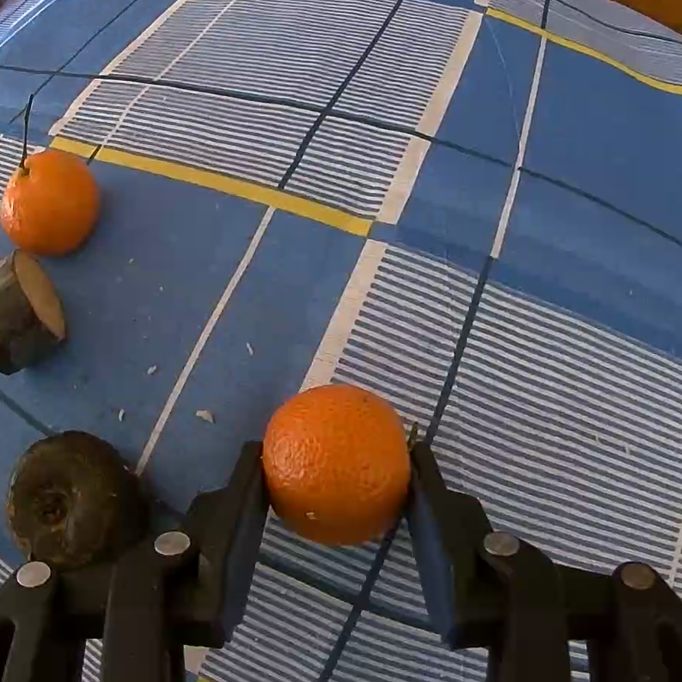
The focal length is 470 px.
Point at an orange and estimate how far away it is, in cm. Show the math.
Pixel: (336, 462)
Edges: (262, 464), (410, 464)
Size in pixels = 410 − 262 = 148 px
Physical size ≈ 3.3 cm
Depth = focal length × physical size / size in pixels = 470 × 3.3 / 148 = 10.5 cm
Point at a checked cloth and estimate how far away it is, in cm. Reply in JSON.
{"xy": [574, 223], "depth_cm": 14.9}
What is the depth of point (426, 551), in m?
0.084
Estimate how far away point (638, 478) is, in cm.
11.8
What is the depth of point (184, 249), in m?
0.156
